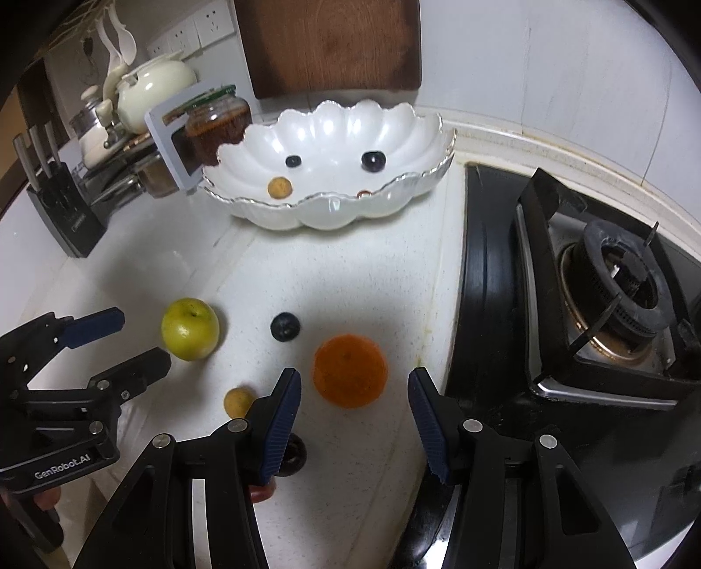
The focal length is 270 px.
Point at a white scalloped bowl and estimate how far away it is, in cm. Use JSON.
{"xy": [329, 137], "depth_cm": 34.3}
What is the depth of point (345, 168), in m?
0.312
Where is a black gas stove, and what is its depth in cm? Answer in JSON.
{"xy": [578, 340], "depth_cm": 11.1}
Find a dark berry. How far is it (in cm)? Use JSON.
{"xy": [285, 327], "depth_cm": 18.6}
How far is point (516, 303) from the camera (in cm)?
18.4
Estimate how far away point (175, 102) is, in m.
0.252
